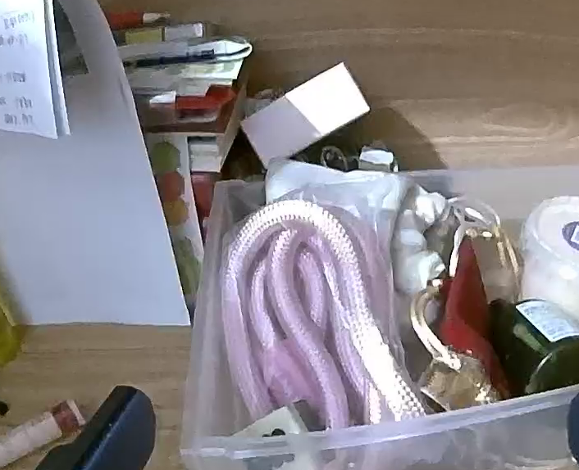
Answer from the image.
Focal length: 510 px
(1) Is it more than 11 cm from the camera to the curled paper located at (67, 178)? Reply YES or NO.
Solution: YES.
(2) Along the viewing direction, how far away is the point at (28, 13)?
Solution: ~15.2 cm.
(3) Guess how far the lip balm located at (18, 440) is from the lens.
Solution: ~21.6 cm.
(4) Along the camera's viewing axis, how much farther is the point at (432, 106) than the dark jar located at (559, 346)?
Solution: ~18.8 cm.
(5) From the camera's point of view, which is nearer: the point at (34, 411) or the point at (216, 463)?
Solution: The point at (216, 463).
